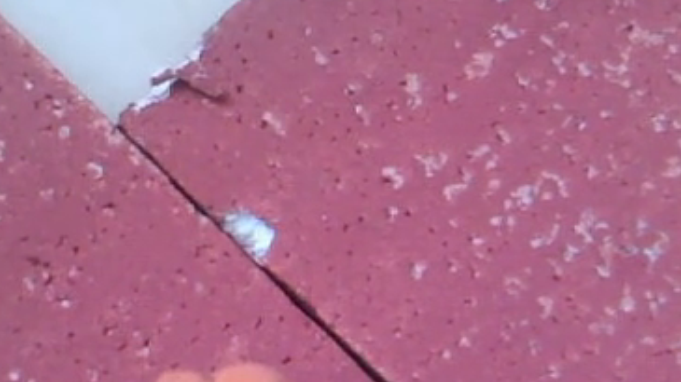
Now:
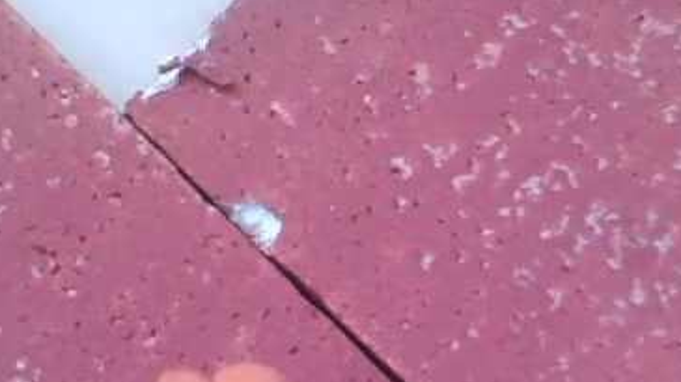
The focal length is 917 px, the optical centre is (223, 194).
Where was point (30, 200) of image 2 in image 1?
[24, 211]
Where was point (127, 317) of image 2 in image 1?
[120, 328]
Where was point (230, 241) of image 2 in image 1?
[223, 251]
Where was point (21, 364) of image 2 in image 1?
[14, 375]
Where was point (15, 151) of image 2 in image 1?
[9, 163]
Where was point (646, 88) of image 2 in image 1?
[635, 97]
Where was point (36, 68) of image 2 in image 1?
[29, 79]
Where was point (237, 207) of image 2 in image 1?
[230, 218]
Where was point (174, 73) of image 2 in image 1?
[166, 85]
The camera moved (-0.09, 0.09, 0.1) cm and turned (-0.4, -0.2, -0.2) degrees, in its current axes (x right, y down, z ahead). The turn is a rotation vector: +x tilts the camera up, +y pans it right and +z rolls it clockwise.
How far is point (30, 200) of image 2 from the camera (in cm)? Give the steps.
In image 1: (24, 211)
Lens distortion: small
Corrected for the turn = (24, 211) rotated by (0.4, 0.2, 0.2) degrees = (27, 204)
Shift in y = 204 − 200 = 4 px, too small to triangulate
Depth by eye ≈ 20.1 cm
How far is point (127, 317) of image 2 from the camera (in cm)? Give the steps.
In image 1: (120, 328)
Lens distortion: small
Corrected for the turn = (120, 328) rotated by (0.4, 0.2, 0.2) degrees = (123, 321)
Shift in x = 123 − 127 = -4 px, too small to triangulate
Depth by eye ≈ 19.6 cm
